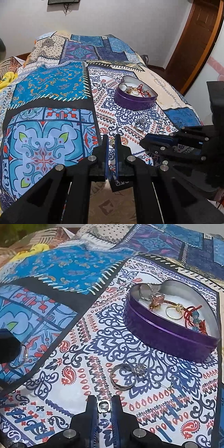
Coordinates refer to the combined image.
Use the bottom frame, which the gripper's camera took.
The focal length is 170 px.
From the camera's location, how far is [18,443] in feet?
0.187

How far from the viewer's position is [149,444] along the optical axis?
6.4 centimetres

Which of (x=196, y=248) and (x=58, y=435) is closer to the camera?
(x=58, y=435)

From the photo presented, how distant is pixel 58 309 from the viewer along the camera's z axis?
0.627ft

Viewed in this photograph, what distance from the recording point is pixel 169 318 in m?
0.163

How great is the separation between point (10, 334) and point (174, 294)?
18.0 centimetres

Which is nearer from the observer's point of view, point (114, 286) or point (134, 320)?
point (134, 320)

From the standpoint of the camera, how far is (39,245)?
59.4 centimetres

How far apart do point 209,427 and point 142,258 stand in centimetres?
28.0

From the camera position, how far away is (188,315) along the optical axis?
166 millimetres

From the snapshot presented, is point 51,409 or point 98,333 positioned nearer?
point 51,409

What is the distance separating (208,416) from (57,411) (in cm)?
12.2

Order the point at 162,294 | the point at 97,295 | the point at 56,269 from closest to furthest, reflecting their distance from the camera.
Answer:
1. the point at 162,294
2. the point at 97,295
3. the point at 56,269

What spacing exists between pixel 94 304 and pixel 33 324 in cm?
7.9

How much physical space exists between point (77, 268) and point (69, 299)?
0.097 m

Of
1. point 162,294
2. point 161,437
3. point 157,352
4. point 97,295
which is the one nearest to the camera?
point 161,437

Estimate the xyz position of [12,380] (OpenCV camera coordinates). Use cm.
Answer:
(-9.2, 3.8, 12.9)

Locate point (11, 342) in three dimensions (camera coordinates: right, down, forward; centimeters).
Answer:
(-6.3, 0.2, 9.2)

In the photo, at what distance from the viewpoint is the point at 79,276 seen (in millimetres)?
254

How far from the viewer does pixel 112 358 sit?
0.479 feet

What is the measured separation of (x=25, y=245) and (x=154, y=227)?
0.825 metres

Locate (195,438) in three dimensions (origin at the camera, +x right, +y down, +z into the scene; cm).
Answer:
(6.5, 7.3, 9.6)

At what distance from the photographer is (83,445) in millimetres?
65
